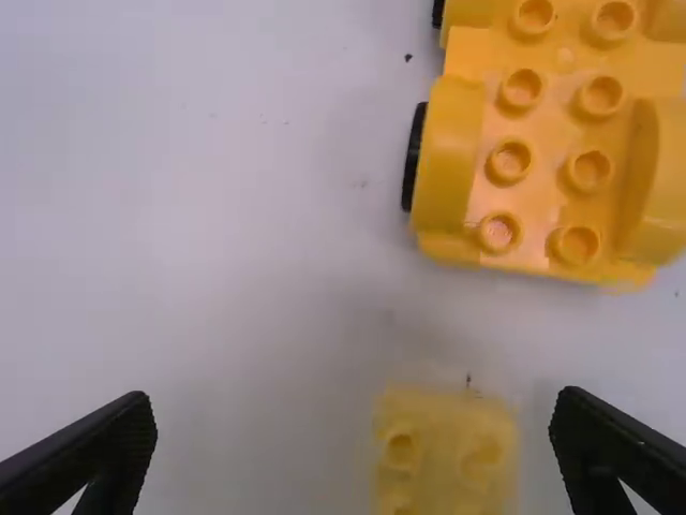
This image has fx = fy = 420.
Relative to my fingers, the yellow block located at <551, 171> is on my right.
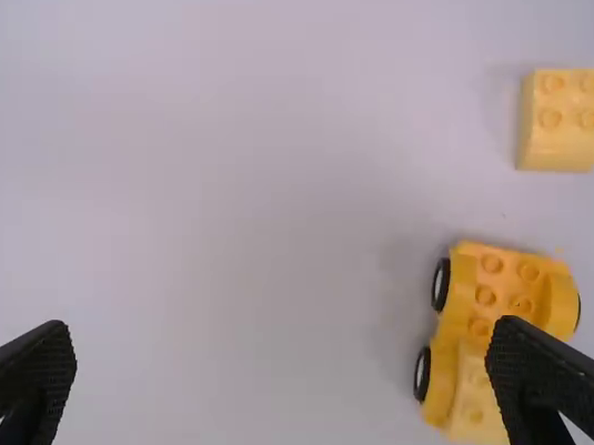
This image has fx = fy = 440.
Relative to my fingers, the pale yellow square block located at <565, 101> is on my right.
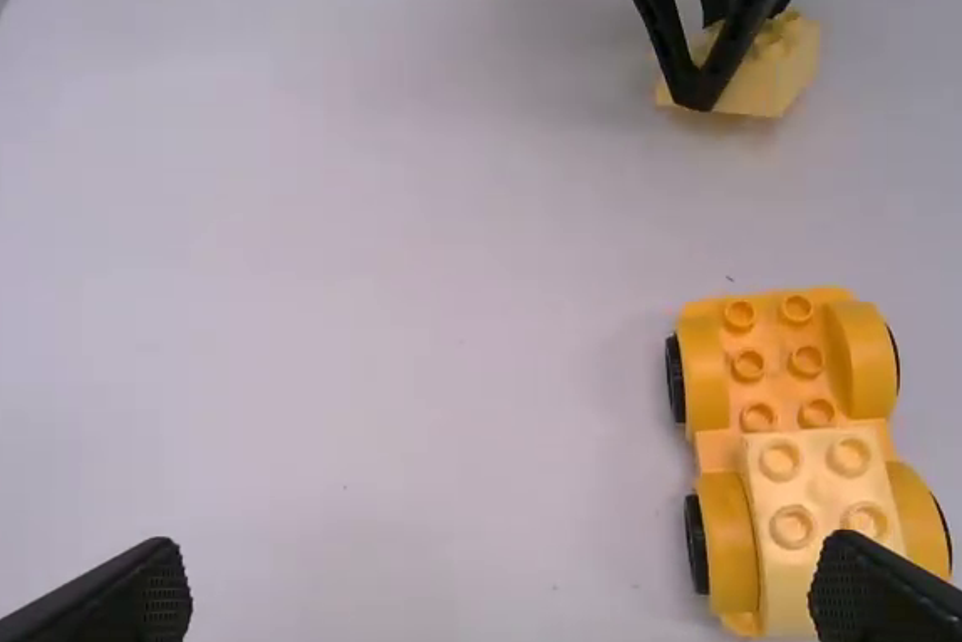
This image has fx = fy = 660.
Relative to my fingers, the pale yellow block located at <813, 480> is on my right.
